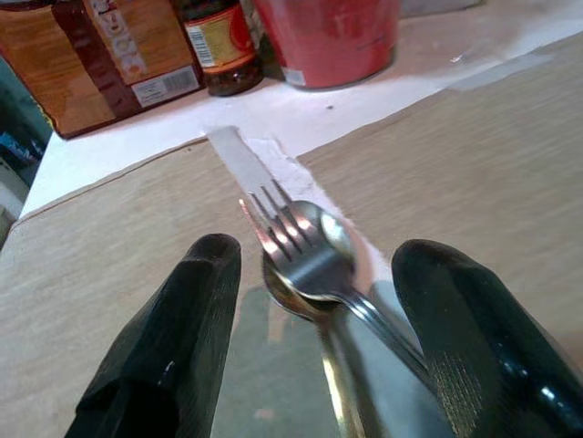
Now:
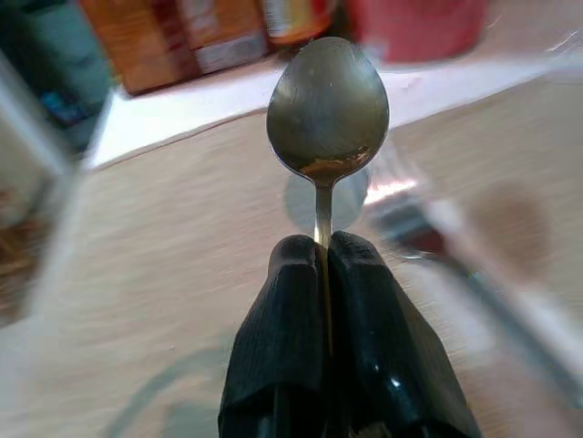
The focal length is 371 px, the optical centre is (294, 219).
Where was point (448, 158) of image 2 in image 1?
[361, 174]
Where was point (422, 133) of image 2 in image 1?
[339, 152]
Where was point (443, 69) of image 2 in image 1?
[361, 87]
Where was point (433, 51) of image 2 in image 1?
[350, 71]
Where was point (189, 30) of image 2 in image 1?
[121, 68]
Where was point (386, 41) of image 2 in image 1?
[303, 66]
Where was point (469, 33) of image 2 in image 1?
[382, 52]
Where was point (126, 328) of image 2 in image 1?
[46, 380]
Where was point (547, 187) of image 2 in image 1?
[448, 194]
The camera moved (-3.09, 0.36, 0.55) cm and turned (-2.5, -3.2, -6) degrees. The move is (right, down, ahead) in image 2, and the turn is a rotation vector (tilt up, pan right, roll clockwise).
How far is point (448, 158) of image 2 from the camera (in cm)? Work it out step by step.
Match in image 1: (361, 174)
Lens distortion: small
Without the rotation = (361, 174) rotated by (2.5, 3.2, 6) degrees = (388, 165)
Shift in x = 388 − 448 = -60 px
Pixels from centre = 388 − 294 = 94 px
Depth = (focal length × move right − pixels from centre × move ahead) ÷ shift = (371 × (-3.09) − 94 × 0.55) ÷ (-60) = (-1146.39 − 51.7) ÷ (-60) = -1198.09 ÷ (-60) = 20.0 cm
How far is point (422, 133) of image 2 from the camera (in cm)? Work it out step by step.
Match in image 1: (339, 152)
Lens distortion: small
Without the rotation = (339, 152) rotated by (2.5, 3.2, 6) degrees = (368, 141)
Shift in x = 368 − 422 = -54 px
Pixels from centre = 368 − 294 = 74 px
Depth = (focal length × move right − pixels from centre × move ahead) ÷ shift = (371 × (-3.09) − 74 × 0.55) ÷ (-54) = (-1146.39 − 40.7) ÷ (-54) = -1187.09 ÷ (-54) = 22.0 cm
